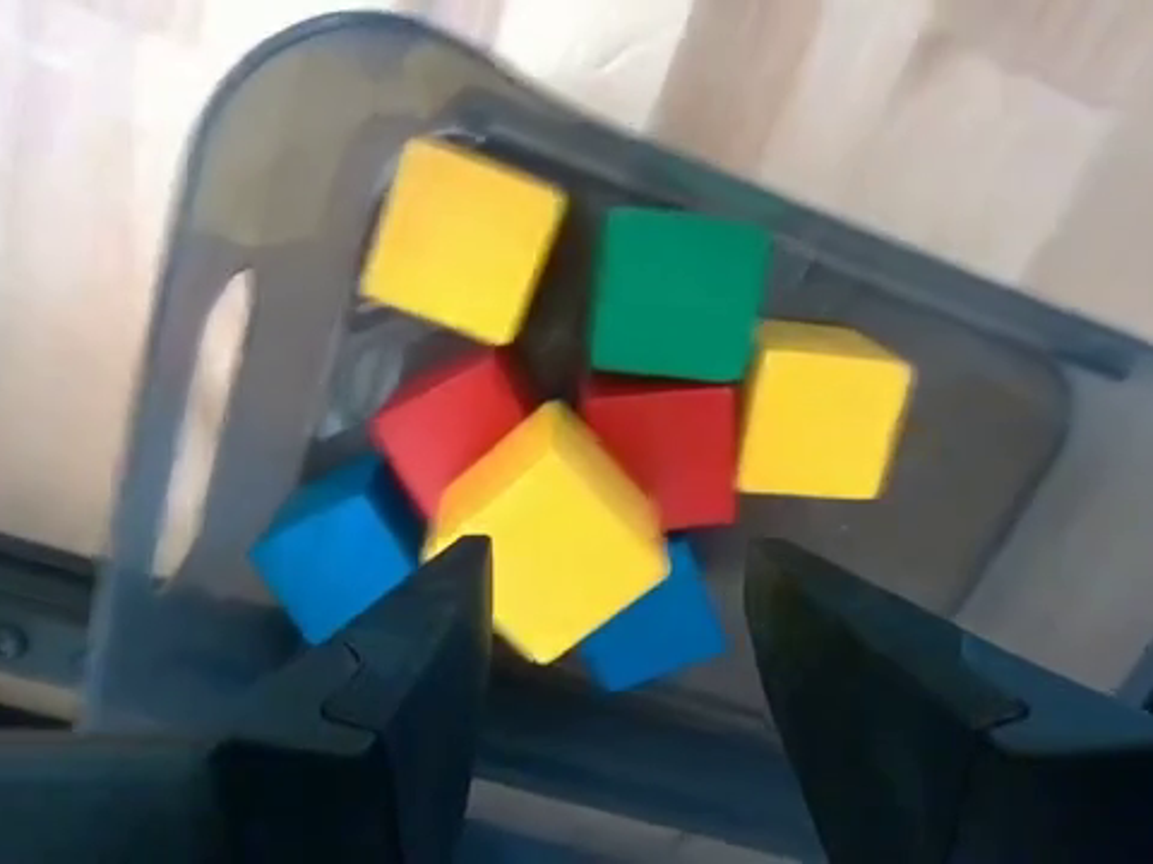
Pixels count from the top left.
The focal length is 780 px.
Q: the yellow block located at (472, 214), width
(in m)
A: approx. 0.030 metres
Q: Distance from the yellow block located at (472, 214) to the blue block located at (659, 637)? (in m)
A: approx. 0.099 metres
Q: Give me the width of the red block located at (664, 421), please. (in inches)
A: approx. 1.0 inches
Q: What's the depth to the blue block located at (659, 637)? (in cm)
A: approx. 17.4 centimetres
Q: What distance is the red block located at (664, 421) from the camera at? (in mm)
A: approx. 152 millimetres
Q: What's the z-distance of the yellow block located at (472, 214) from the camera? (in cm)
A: approx. 14.1 centimetres
